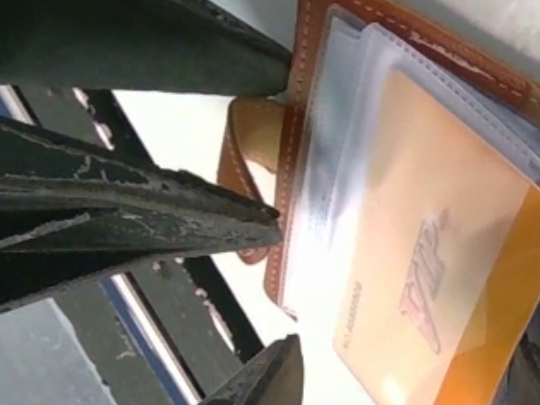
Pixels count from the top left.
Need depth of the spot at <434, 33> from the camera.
approx. 14.6 centimetres
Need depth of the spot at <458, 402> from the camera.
approx. 15.5 centimetres
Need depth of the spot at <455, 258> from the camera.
approx. 14.5 centimetres
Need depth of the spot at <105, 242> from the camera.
approx. 17.0 centimetres
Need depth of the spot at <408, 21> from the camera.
approx. 14.9 centimetres
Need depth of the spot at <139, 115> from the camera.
approx. 25.1 centimetres
